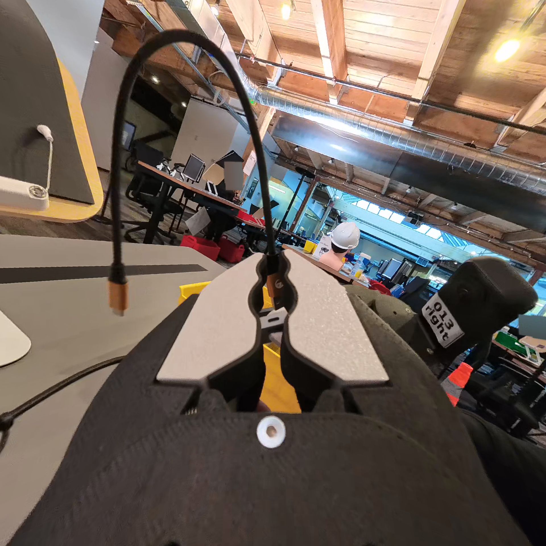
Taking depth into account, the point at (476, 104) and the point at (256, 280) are 4.73 metres apart.
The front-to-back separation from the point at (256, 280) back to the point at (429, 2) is 2.19 metres.
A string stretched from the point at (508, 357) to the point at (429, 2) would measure 3.77 metres.
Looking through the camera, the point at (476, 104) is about 3.14 metres away.
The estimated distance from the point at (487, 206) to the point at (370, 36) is 2.90 metres.
